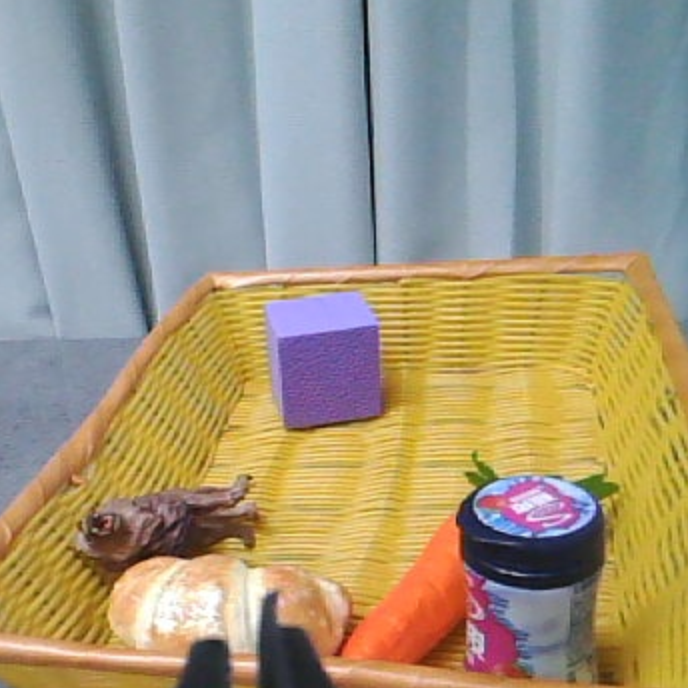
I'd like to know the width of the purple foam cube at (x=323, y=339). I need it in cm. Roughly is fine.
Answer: 6
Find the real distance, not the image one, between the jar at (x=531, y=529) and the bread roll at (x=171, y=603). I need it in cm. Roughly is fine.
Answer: 13
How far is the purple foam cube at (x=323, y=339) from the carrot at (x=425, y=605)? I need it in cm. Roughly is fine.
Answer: 22
